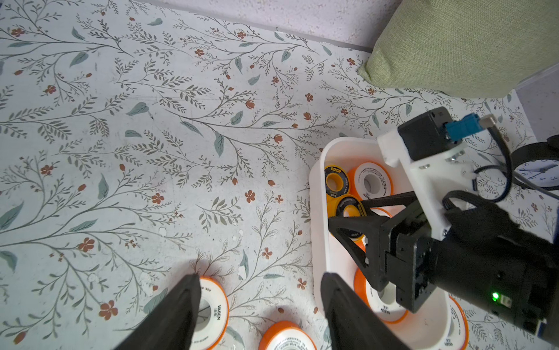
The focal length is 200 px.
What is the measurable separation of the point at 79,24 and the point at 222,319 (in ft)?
1.51

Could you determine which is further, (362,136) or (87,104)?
(362,136)

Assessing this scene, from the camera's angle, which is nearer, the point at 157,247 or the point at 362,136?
the point at 157,247

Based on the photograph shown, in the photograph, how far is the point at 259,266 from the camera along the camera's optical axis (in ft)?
0.88

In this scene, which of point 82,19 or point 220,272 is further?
point 82,19

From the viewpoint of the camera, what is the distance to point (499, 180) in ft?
1.31

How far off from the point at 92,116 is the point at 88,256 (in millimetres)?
176

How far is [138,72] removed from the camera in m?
0.31

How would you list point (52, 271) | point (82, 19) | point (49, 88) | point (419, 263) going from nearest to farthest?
1. point (419, 263)
2. point (52, 271)
3. point (49, 88)
4. point (82, 19)

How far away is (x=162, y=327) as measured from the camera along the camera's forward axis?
63mm

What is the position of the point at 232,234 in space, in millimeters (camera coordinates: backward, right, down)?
(-271, -48, 79)

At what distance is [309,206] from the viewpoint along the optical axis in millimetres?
307

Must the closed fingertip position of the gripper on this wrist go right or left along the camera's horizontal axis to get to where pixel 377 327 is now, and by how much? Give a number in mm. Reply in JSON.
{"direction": "right", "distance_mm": 34}

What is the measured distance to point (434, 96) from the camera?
432mm

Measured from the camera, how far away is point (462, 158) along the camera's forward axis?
6.13 inches

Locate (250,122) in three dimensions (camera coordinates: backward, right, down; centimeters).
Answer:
(-32.3, -2.6, -7.8)

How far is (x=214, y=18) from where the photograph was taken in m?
0.37

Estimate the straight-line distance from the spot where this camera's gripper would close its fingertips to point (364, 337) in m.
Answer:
0.05

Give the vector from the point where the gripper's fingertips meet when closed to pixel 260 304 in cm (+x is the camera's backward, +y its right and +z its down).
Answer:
(-16.0, -0.8, 11.0)

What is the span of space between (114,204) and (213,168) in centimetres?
13.0

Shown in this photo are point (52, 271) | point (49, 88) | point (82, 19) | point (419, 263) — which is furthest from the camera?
point (82, 19)

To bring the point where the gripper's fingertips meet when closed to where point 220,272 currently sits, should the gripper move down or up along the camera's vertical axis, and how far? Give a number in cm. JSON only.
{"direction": "down", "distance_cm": 7.0}

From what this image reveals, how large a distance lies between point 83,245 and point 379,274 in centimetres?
32.4

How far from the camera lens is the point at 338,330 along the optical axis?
79 mm

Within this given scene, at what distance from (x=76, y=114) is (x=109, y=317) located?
251 millimetres

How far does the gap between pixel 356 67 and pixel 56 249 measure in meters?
0.55

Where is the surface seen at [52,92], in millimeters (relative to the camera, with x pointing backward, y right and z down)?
(-273, -299, -106)
